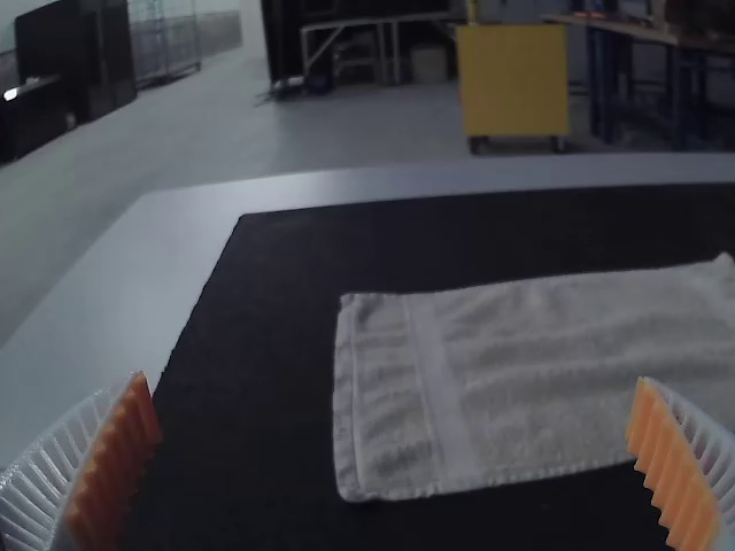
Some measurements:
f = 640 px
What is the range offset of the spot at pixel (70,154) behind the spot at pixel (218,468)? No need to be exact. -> About 378cm.
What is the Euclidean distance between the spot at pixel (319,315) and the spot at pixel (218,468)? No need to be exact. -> Around 22cm.
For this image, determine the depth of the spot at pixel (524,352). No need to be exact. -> 50cm, roughly.
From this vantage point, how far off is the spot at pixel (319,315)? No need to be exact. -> It's 59cm away.
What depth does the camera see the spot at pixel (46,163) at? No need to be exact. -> It's about 408cm away.
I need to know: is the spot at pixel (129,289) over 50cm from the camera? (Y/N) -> Y
